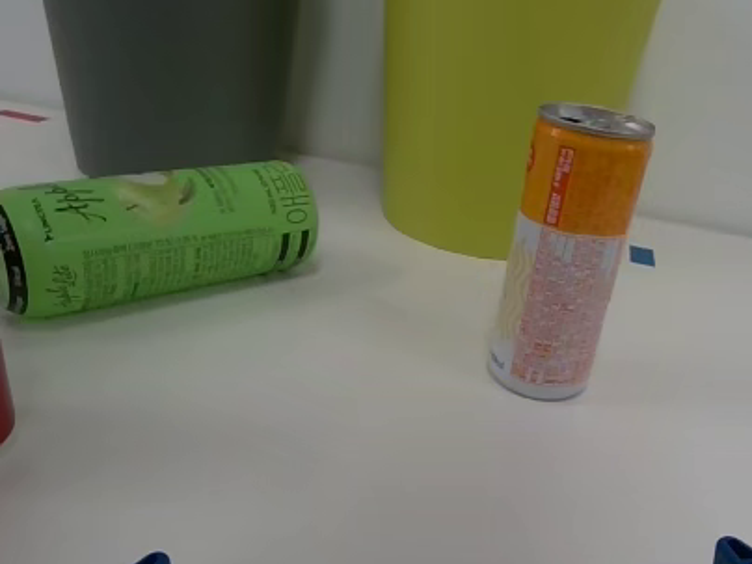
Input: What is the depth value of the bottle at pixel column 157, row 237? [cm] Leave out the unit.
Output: 36
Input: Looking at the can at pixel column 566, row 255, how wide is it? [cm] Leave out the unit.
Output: 5
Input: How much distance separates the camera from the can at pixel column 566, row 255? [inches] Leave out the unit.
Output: 13
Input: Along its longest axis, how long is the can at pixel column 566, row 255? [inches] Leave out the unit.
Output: 5
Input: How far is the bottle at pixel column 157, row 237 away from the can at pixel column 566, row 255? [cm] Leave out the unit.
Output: 20
